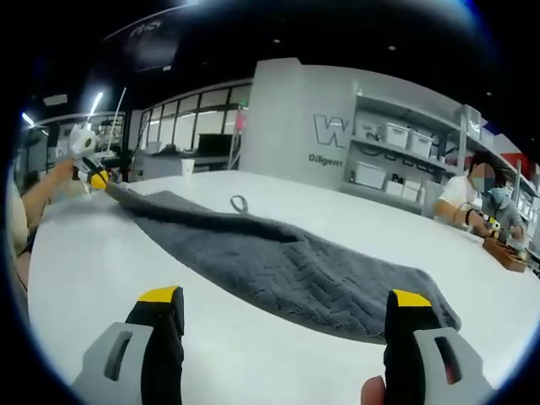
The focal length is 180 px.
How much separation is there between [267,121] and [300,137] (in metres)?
0.584

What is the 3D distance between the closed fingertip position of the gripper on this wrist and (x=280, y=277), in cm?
9.5

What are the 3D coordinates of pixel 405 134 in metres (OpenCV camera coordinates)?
(1.388, -0.837, 1.482)

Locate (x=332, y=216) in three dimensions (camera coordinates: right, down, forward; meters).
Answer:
(0.162, 0.019, 0.527)

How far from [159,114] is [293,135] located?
4850 mm

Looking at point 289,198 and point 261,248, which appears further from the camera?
point 289,198

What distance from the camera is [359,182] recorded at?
207.7 centimetres

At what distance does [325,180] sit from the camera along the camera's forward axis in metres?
2.597

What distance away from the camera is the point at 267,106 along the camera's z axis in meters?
2.505

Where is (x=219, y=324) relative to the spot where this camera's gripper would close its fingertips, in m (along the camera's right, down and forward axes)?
(-0.069, 0.055, 0.013)

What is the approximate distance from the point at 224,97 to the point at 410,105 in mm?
3737

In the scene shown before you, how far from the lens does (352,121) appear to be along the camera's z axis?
1715mm

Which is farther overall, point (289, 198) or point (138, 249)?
point (289, 198)

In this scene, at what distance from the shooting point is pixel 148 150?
2.778 metres

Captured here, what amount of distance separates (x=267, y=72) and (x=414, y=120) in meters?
2.397

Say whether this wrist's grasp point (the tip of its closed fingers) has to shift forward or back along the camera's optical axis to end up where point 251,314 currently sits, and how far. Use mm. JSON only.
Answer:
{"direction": "forward", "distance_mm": 34}

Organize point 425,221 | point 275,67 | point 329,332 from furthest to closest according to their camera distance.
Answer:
point 275,67
point 425,221
point 329,332

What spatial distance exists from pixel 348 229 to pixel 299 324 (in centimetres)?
33.0

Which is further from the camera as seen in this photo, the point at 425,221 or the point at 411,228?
the point at 425,221

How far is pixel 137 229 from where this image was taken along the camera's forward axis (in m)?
0.263

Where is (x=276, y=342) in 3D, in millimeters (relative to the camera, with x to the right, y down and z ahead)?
(-3, 121, 132)

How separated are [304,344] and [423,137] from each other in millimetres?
2251

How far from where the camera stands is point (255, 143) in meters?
2.709

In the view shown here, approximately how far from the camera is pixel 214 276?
201 millimetres

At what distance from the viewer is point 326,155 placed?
2501 millimetres

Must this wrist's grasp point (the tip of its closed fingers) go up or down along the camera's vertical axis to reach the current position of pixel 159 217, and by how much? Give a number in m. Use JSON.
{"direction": "up", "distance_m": 0.041}

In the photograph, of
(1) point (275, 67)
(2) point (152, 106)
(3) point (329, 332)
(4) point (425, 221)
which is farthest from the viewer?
(2) point (152, 106)
